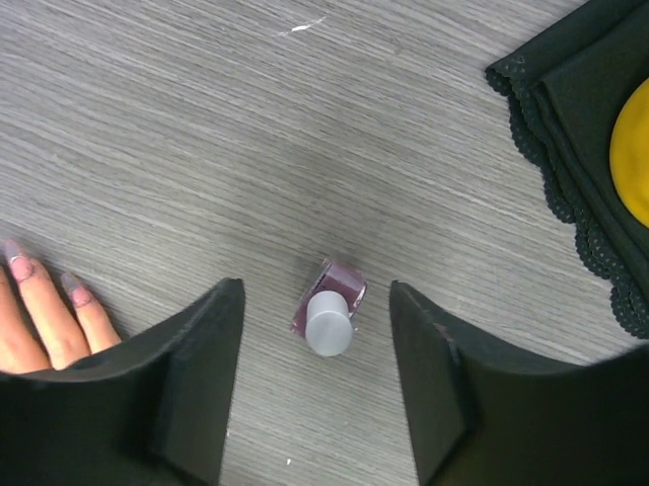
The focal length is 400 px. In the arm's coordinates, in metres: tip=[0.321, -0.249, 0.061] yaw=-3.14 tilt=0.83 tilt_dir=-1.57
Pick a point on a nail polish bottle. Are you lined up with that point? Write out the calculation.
Nail polish bottle: pixel (326, 323)
Spot straight below the gripper: (316, 277)
Gap right in the picture: about 0.003 m
Gap up in the picture: about -0.008 m
Picture right, in the arm's axes = (cos(yaw), sin(yaw)) = (cos(-3.14), sin(-3.14)) = (-1.000, -0.002)
Picture up, in the arm's axes = (-sin(yaw), cos(yaw)) = (0.002, -1.000)
Move = gap right * picture right + gap up * picture up = 0.003 * (-1.000, -0.002) + (-0.008) * (0.002, -1.000) = (-0.003, 0.008) m
New position = tip + move = (0.321, -0.249) + (-0.003, 0.008) = (0.318, -0.241) m
Distance to move = sqrt((-0.003)^2 + 0.008^2) = 0.009 m
Lined up (within 0.02 m)? 0.009 < 0.02, so yes
